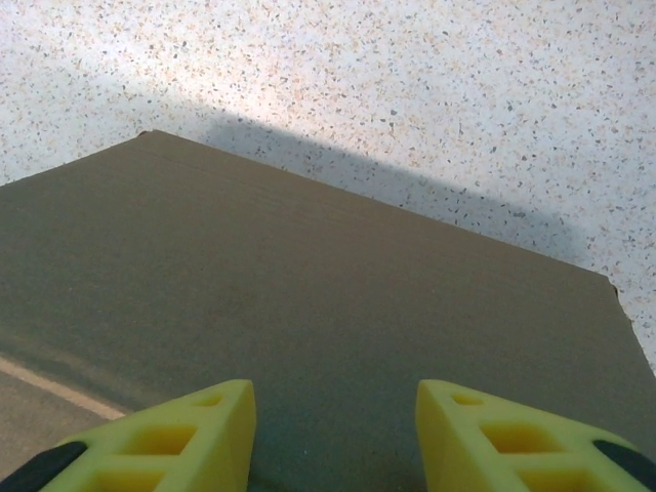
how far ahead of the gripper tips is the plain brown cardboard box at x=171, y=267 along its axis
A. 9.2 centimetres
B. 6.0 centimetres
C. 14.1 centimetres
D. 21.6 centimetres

B.

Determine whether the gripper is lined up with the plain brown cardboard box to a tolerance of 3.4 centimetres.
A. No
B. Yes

A.

